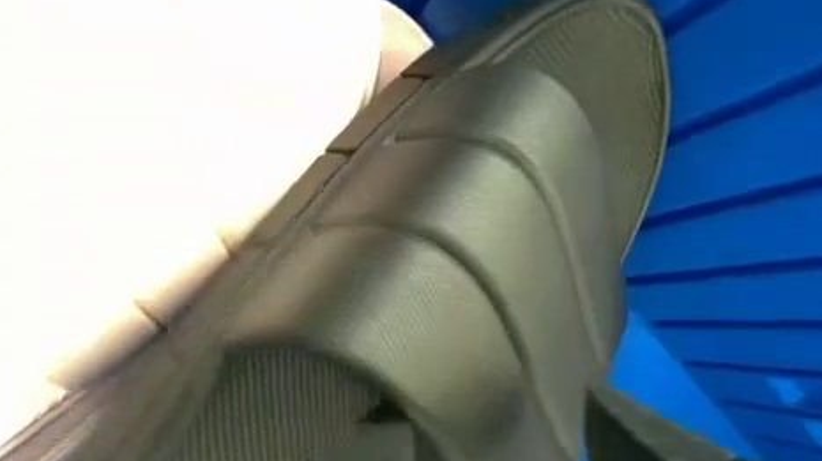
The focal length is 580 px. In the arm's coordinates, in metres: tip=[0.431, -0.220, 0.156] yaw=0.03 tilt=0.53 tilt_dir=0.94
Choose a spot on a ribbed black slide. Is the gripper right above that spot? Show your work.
Ribbed black slide: pixel (448, 331)
Spot straight below the gripper: (503, 402)
Gap right in the picture ≈ -0.014 m
Gap up in the picture ≈ 0.014 m
Picture right, in the arm's axes = (cos(yaw), sin(yaw)) = (cos(0.03), sin(0.03)) = (1.000, 0.030)
Picture up, in the arm's axes = (-sin(yaw), cos(yaw)) = (-0.030, 1.000)
Move = gap right × picture right + gap up × picture up = -0.014 × (1.000, 0.030) + 0.014 × (-0.030, 1.000) = (-0.014, 0.014) m
Goal = tip + move = (0.431, -0.220) + (-0.014, 0.014) = (0.417, -0.206) m
Distance to move = √((-0.014)² + 0.014²) = 0.01980 m
Lined up (within 0.02 m)? 0.01980 < 0.02, so yes
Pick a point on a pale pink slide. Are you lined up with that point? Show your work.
Pale pink slide: pixel (129, 154)
Spot straight below the gripper: (503, 402)
Gap right in the picture ≈ -0.076 m
Gap up in the picture ≈ 0.056 m
Picture right, in the arm's axes = (cos(yaw), sin(yaw)) = (cos(0.03), sin(0.03)) = (1.000, 0.030)
Picture up, in the arm's axes = (-sin(yaw), cos(yaw)) = (-0.030, 1.000)
Move = gap right × picture right + gap up × picture up = -0.076 × (1.000, 0.030) + 0.056 × (-0.030, 1.000) = (-0.078, 0.054) m
Goal = tip + move = (0.431, -0.220) + (-0.078, 0.054) = (0.353, -0.166) m
Distance to move = √((-0.078)² + 0.054²) = 0.095 m
Lined up (within 0.02 m)? 0.095 ≥ 0.02, so no
